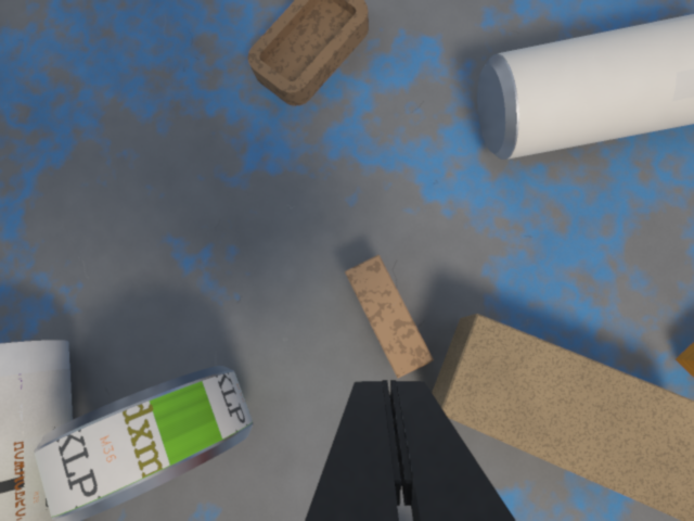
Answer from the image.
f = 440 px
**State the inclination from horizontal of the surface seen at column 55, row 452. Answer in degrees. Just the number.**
21

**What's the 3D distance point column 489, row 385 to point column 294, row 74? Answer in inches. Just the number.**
8.1

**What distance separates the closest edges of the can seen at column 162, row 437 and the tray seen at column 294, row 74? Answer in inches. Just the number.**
6.2

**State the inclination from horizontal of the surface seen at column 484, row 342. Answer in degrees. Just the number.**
0

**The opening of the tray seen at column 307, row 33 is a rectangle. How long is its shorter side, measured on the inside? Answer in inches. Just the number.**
1.1

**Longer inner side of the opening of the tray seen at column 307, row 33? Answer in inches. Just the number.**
2.4

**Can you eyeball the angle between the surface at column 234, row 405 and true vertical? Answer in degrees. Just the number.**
7

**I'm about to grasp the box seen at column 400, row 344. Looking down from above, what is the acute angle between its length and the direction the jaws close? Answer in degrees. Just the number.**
64

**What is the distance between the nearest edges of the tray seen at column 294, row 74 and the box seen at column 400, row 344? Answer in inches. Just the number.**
4.3

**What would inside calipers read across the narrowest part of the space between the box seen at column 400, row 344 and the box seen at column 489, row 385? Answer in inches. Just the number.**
0.3

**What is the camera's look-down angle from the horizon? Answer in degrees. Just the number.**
79

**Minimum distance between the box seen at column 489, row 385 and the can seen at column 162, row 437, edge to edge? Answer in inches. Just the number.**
3.3

